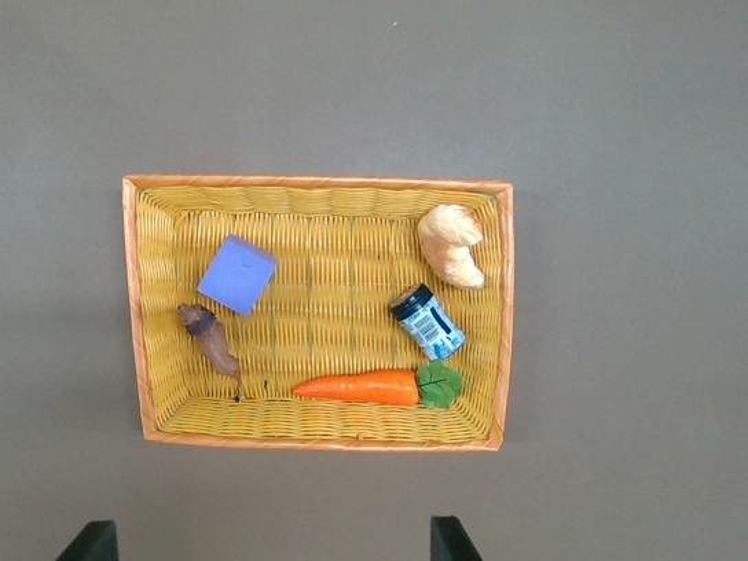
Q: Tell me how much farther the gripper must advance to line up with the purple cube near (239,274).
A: approximately 39.4 cm
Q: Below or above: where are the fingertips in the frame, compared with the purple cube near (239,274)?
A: below
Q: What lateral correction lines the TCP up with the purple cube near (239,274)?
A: 5.8 cm left
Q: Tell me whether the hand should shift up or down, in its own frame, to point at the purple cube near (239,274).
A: up
